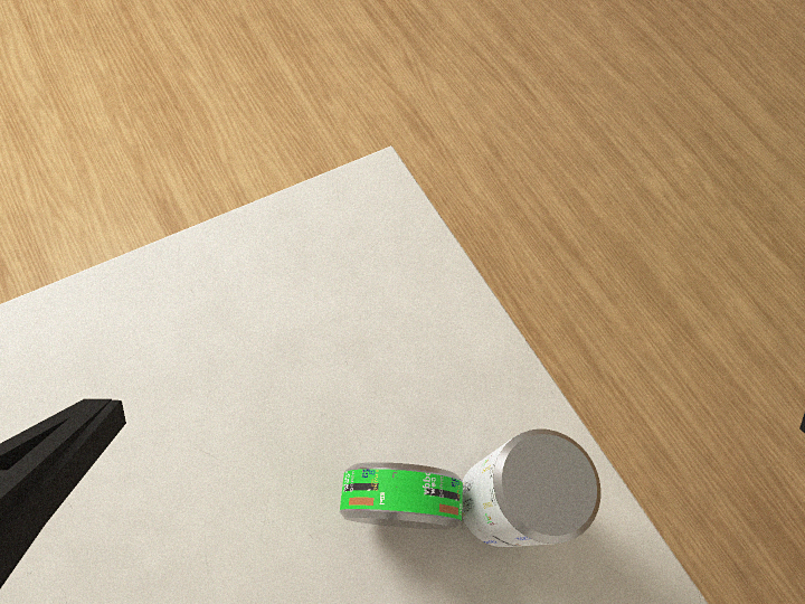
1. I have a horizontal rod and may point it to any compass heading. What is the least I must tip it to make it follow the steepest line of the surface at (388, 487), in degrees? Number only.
17
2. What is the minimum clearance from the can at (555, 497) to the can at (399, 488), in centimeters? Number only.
0.5
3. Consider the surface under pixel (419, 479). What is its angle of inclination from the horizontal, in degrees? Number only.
10
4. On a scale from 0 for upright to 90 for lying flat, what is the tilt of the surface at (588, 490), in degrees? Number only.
90
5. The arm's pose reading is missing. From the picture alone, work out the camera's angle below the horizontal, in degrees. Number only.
65
